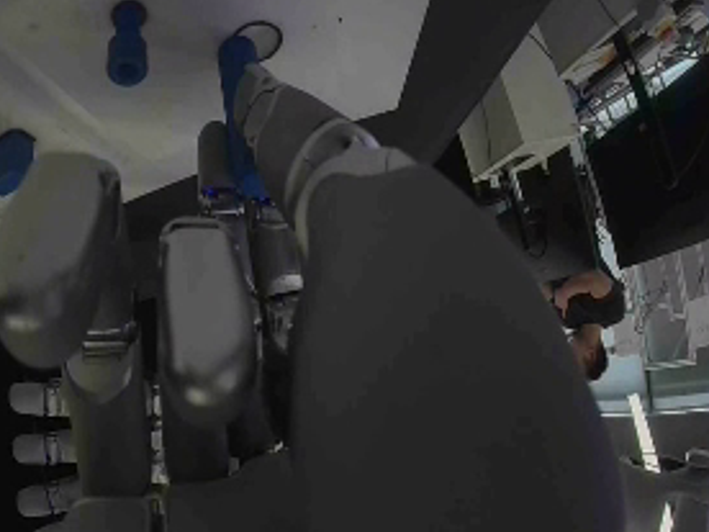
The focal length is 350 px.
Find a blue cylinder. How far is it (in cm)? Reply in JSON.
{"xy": [127, 50], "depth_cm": 8.8}
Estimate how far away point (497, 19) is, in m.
0.18
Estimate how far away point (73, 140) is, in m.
0.14
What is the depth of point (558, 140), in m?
1.42
